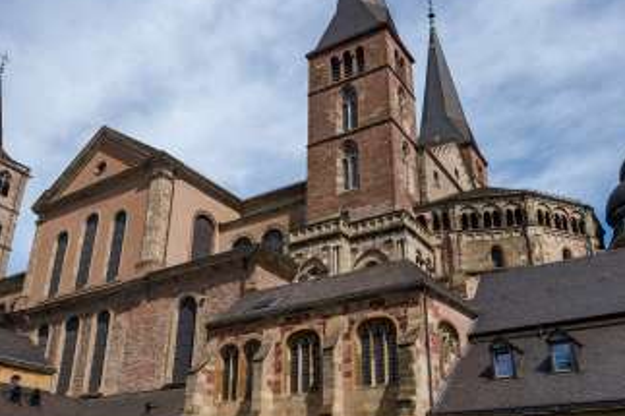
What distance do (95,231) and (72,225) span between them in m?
2.80

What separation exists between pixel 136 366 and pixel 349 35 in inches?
1159

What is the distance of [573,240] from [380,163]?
15.2m

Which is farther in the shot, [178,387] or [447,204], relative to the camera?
[447,204]

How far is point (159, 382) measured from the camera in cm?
3556

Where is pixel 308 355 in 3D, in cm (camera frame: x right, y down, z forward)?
(-18, 623, 2625)

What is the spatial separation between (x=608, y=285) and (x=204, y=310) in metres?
21.3

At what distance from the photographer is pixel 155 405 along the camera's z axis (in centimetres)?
3255

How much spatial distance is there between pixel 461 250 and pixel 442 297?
1961 cm

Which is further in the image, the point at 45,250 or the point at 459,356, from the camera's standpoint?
the point at 45,250

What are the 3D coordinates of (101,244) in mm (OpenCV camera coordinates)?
(-15581, 2729, 45798)

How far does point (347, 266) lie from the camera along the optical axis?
1524 inches

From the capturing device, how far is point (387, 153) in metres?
42.6

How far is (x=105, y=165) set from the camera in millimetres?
49717

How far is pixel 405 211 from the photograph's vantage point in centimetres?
3894

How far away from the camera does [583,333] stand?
77.8 ft

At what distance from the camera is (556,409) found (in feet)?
65.7

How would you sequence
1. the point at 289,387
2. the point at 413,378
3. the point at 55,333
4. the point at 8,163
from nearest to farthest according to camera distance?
the point at 413,378 → the point at 289,387 → the point at 55,333 → the point at 8,163

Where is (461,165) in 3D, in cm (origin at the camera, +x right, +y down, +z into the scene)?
(1456, -412, 6194)

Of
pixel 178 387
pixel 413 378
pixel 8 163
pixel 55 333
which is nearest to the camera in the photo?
pixel 413 378

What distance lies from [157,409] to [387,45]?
99.7ft

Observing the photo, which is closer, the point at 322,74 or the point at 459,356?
the point at 459,356

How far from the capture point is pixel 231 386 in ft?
92.0
